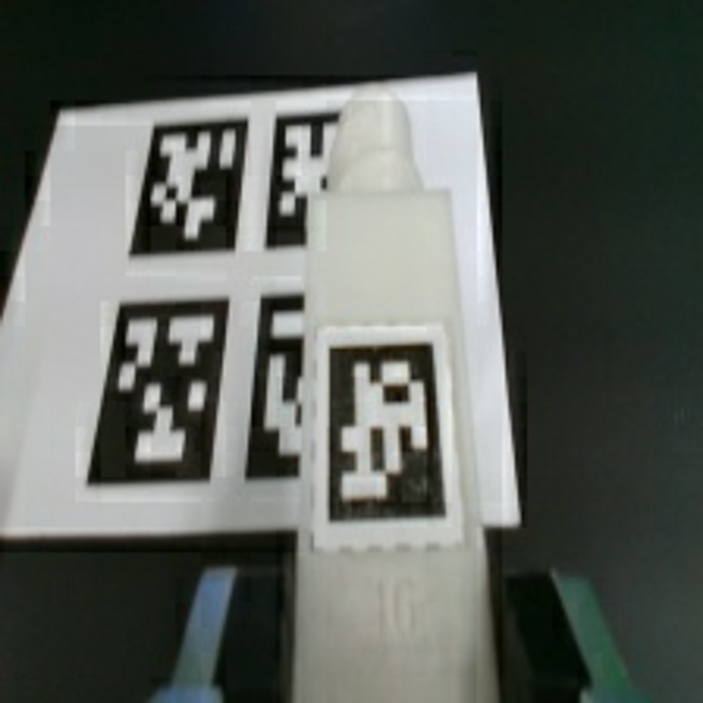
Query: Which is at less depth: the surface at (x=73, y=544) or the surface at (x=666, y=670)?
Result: The surface at (x=666, y=670)
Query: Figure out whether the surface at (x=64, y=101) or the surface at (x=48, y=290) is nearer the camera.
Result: The surface at (x=48, y=290)
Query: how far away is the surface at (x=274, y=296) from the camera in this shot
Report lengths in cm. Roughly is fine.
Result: 21 cm
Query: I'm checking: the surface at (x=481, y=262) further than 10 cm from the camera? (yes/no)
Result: Yes
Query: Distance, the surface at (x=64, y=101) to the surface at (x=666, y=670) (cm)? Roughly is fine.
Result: 30 cm
